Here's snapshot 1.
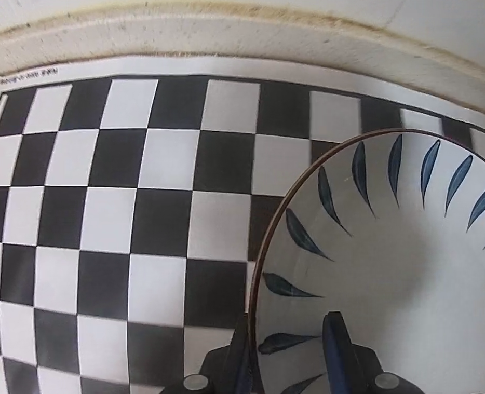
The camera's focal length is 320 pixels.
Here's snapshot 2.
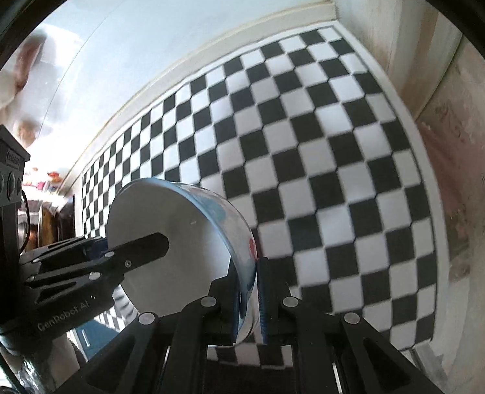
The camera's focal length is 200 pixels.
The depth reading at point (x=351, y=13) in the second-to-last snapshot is 21 cm.
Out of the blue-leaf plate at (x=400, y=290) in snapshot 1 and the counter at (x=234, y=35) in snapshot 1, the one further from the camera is the counter.
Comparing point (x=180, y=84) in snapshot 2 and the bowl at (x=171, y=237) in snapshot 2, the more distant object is point (x=180, y=84) in snapshot 2.
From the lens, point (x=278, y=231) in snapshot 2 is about 25 cm away.
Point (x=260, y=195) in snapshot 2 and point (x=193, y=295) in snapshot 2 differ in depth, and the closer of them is point (x=193, y=295) in snapshot 2.
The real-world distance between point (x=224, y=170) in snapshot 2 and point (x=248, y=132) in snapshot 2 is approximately 7 cm.
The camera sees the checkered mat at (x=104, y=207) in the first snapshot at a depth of 23 cm.
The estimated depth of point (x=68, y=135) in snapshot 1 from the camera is 24 cm.
